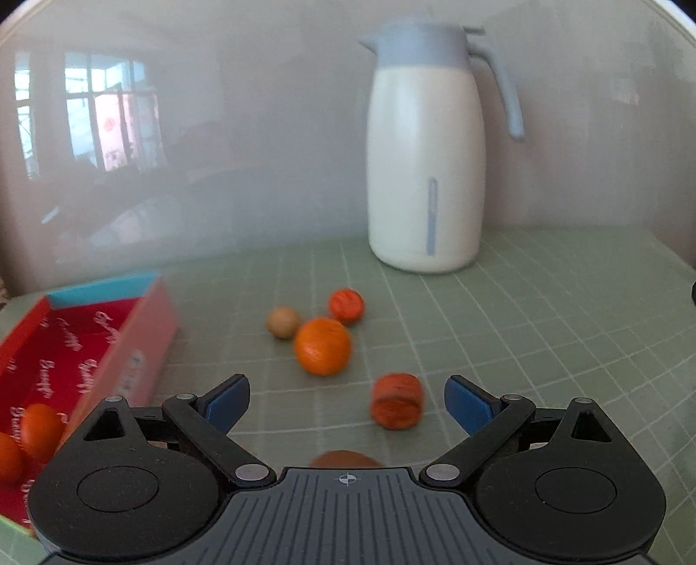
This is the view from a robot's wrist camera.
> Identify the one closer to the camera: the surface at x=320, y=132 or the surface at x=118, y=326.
surface at x=118, y=326
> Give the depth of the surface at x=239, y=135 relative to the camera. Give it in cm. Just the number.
35.8
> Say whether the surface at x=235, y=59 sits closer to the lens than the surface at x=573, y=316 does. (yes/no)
No
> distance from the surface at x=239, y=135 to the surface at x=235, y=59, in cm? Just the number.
10.5
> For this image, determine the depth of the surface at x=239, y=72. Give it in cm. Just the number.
31.5
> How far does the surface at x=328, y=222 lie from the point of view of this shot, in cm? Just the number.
42.6
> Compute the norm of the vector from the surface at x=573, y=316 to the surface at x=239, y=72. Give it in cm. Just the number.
46.0
